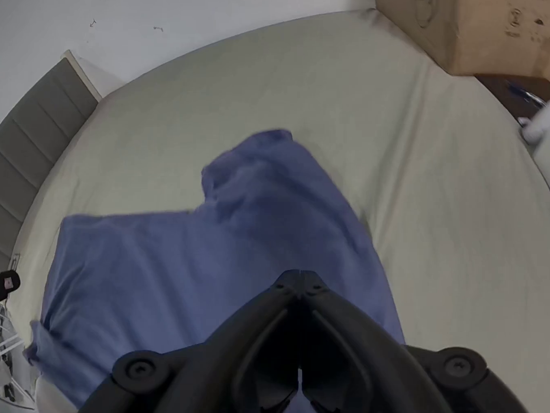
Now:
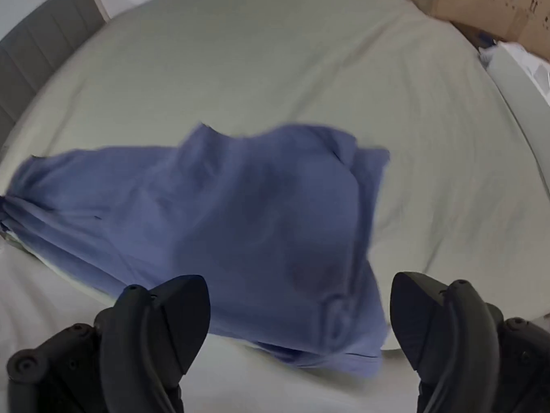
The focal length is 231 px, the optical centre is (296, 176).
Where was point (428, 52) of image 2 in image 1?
[470, 156]
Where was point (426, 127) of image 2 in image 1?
[474, 311]
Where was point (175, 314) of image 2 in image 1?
on the gripper
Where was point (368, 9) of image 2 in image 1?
[382, 86]
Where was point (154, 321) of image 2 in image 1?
on the gripper
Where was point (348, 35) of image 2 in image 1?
[369, 153]
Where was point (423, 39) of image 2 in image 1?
[459, 129]
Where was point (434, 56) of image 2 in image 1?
[478, 162]
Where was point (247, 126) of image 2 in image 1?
hidden
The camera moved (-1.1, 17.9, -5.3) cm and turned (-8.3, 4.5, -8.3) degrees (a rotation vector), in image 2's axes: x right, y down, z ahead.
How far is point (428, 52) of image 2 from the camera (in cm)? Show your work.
Same point in image 1: (470, 156)
Lens distortion: too large to triangulate
Estimated depth ≈ 31.3 cm
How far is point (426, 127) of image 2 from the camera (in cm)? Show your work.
Same point in image 1: (474, 311)
Lens distortion: too large to triangulate
Estimated depth ≈ 23.1 cm
